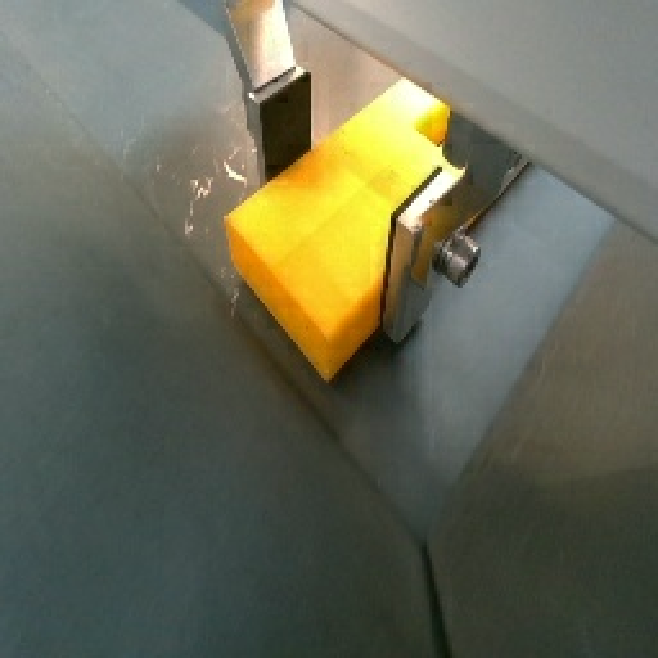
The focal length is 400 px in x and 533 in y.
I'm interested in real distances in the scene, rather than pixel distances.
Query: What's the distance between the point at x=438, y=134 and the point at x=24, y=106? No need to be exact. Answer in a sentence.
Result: Measured in 3D, the distance from the point at x=438, y=134 to the point at x=24, y=106 is 7 inches.
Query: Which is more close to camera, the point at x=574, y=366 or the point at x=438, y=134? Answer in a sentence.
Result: Between the point at x=574, y=366 and the point at x=438, y=134, the one closer to the camera is the point at x=574, y=366.
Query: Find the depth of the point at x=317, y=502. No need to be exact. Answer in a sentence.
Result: In this image, the depth of the point at x=317, y=502 is roughly 4 inches.
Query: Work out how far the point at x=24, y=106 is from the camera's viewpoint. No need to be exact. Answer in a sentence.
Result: Along the camera's viewing axis, the point at x=24, y=106 is 7 inches out.
